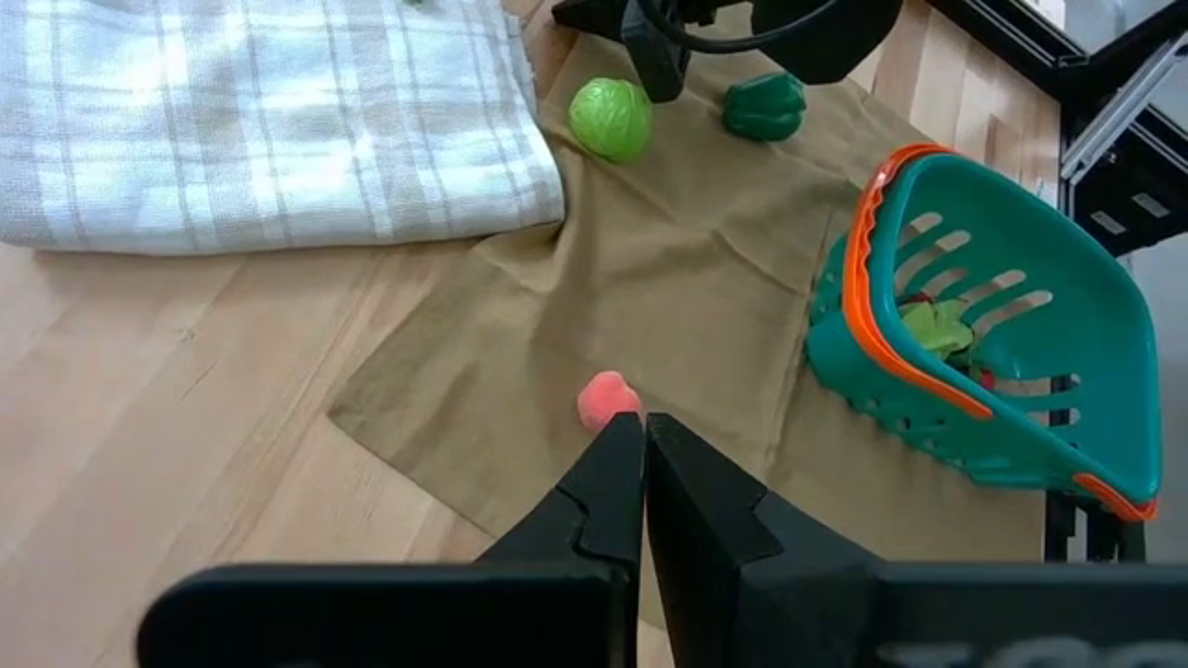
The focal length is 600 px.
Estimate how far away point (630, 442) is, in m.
0.091
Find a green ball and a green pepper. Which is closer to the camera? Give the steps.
Green ball: at (611, 117), depth: about 35.7 cm
Green pepper: at (763, 104), depth: about 41.5 cm
Compare the depths: 35.7 < 41.5
Closer to the camera: green ball
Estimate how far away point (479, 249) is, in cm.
32.8
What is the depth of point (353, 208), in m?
0.296
